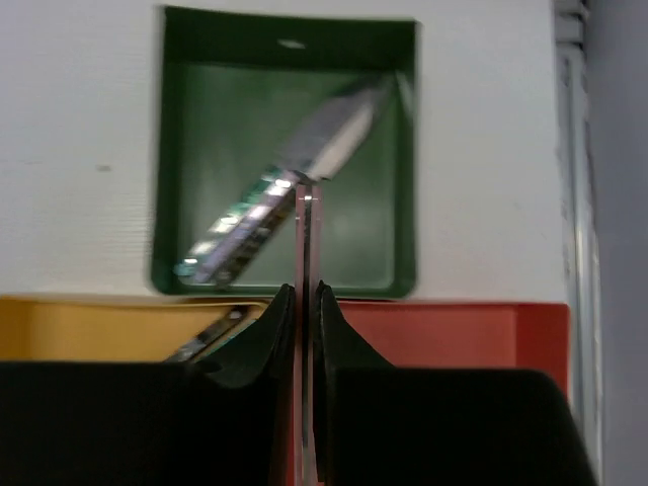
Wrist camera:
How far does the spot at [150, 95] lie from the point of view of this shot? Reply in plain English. The camera is 34.7 cm from the spot at [150, 95].
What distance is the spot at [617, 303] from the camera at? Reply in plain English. Around 37.2 cm.
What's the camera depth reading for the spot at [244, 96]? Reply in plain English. About 35.1 cm from the camera.
